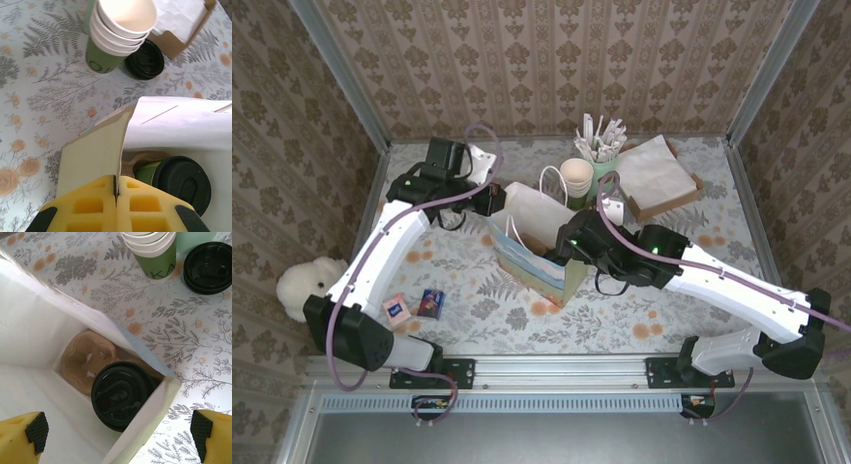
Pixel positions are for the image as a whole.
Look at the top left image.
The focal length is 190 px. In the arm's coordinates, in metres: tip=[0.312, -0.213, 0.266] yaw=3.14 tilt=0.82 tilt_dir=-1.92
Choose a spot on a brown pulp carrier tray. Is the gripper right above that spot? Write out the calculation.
Brown pulp carrier tray: pixel (142, 157)
Going straight down, the gripper lands at: (64, 179)
Gap right in the picture: about 0.121 m
Gap up in the picture: about 0.034 m
Picture right, in the arm's axes = (cos(yaw), sin(yaw)) = (cos(3.14), sin(3.14)) = (-1.000, 0.002)
Picture up, in the arm's axes = (-sin(yaw), cos(yaw)) = (-0.002, -1.000)
Move = gap right * picture right + gap up * picture up = 0.121 * (-1.000, 0.002) + 0.034 * (-0.002, -1.000) = (-0.121, -0.034) m
Goal = tip + move = (0.312, -0.213) + (-0.121, -0.034) = (0.191, -0.247) m
Distance to move = sqrt((-0.121)^2 + (-0.034)^2) = 0.126 m
Lined up (within 0.02 m)? 0.126 >= 0.02, so no
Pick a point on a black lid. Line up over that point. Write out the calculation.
Black lid: pixel (182, 182)
Going straight down, the gripper lands at: (64, 179)
Gap right in the picture: about 0.143 m
Gap up in the picture: about -0.006 m
Picture right, in the arm's axes = (cos(yaw), sin(yaw)) = (cos(3.14), sin(3.14)) = (-1.000, 0.002)
Picture up, in the arm's axes = (-sin(yaw), cos(yaw)) = (-0.002, -1.000)
Move = gap right * picture right + gap up * picture up = 0.143 * (-1.000, 0.002) + (-0.006) * (-0.002, -1.000) = (-0.143, 0.006) m
Goal = tip + move = (0.312, -0.213) + (-0.143, 0.006) = (0.169, -0.207) m
Distance to move = sqrt((-0.143)^2 + 0.006^2) = 0.143 m
Lined up before moving (within 0.02 m)? 0.143 >= 0.02, so no
